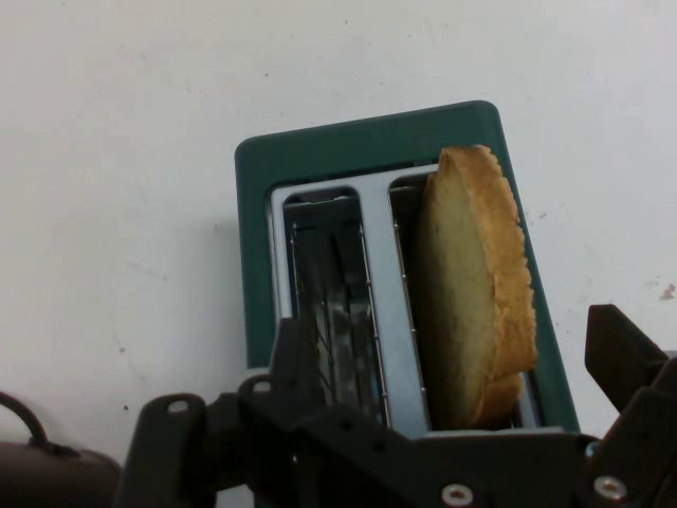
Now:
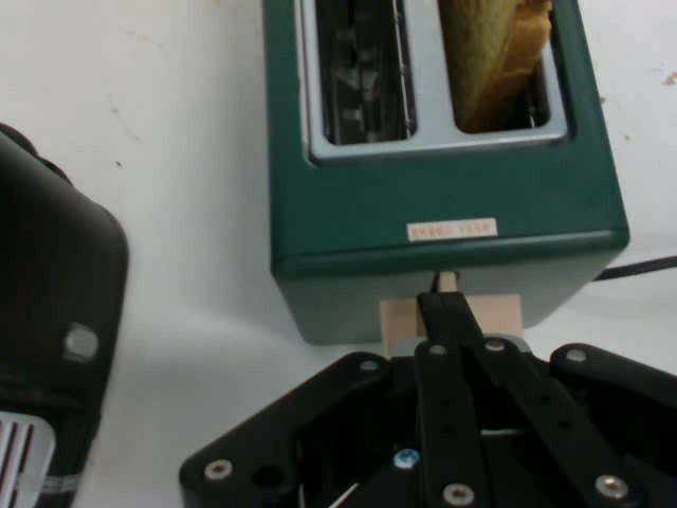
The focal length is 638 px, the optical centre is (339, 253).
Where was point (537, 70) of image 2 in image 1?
[515, 408]
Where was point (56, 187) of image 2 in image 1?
[59, 484]
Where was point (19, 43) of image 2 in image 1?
[31, 284]
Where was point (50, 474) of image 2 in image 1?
out of view
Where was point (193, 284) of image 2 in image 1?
out of view
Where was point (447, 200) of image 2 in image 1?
out of view
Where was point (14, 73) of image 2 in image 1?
[26, 315]
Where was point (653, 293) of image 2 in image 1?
out of view
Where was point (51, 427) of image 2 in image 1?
out of view
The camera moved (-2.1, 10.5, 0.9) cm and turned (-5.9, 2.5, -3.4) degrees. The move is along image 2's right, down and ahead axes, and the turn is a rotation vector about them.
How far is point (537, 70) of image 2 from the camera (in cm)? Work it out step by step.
Match in image 1: (515, 408)
Lens distortion: small
With the camera's turn undone = (515, 408) rotated by (5.9, -2.5, 3.4) degrees = (475, 348)
Shift in y = 348 - 70 = 278 px
Pixels from centre = 348 - 253 = 95 px
Depth = (focal length * move down - pixels from centre * move ahead) / shift = (638 * 10.5 - 95 * 0.9) / 278 = (6699 - 85.5) / 278 = 6613.5 / 278 = 23.8 cm
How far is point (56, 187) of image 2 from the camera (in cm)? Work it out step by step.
Match in image 1: (59, 484)
Lens distortion: small
With the camera's turn undone = (59, 484) rotated by (5.9, -2.5, 3.4) degrees = (23, 399)
Shift in y = 399 - 187 = 212 px
Pixels from centre = 399 - 253 = 146 px
Depth = (focal length * move down - pixels from centre * move ahead) / shift = (638 * 10.5 - 146 * 0.9) / 212 = (6699 - 131.4) / 212 = 6567.6 / 212 = 31.0 cm
